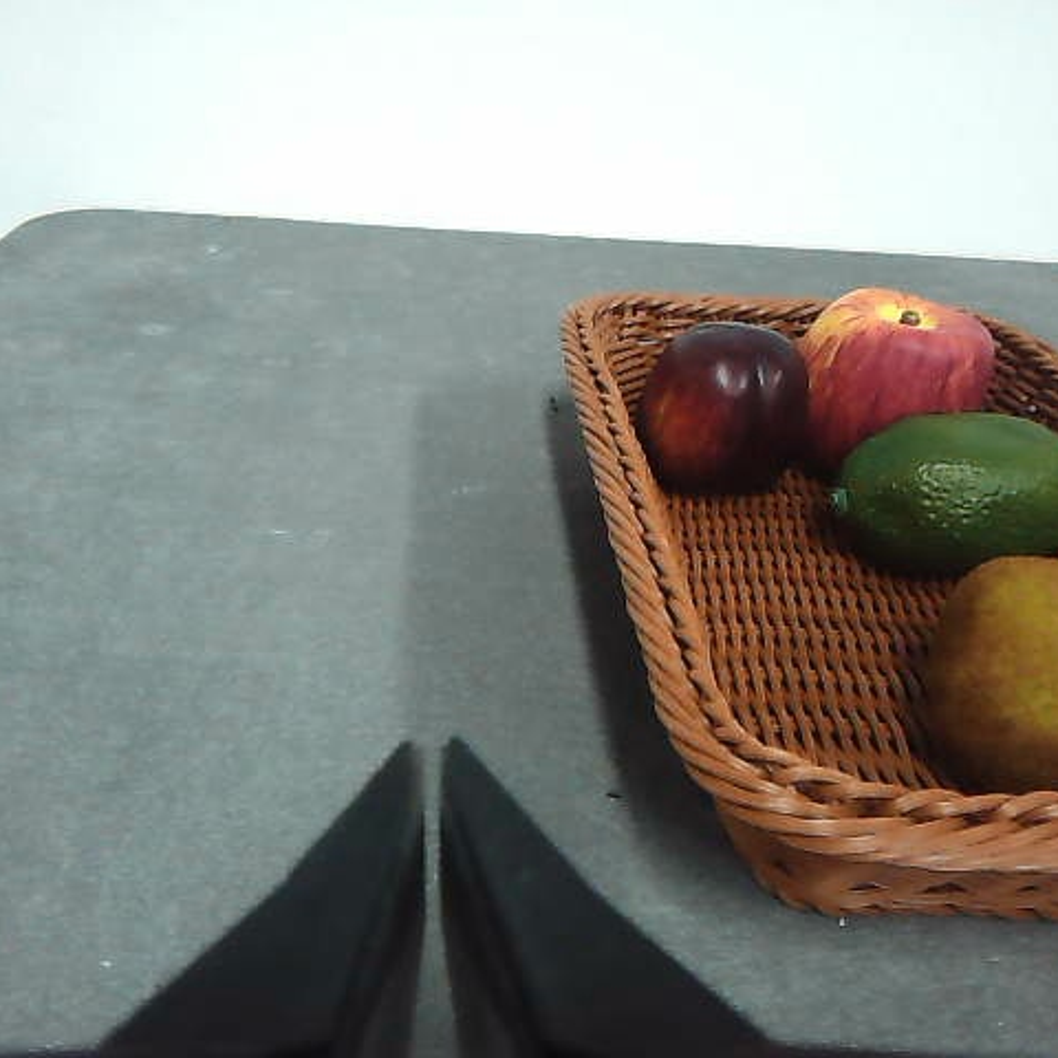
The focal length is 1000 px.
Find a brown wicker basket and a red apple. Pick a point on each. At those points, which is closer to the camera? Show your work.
Brown wicker basket: pixel (781, 649), depth ≈ 31.3 cm
Red apple: pixel (889, 353), depth ≈ 36.3 cm
Depths: 31.3 < 36.3
Closer: brown wicker basket
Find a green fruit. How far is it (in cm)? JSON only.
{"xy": [942, 494], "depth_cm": 32.3}
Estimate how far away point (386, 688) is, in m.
0.302
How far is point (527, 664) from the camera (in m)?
0.315
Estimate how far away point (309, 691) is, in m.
0.300
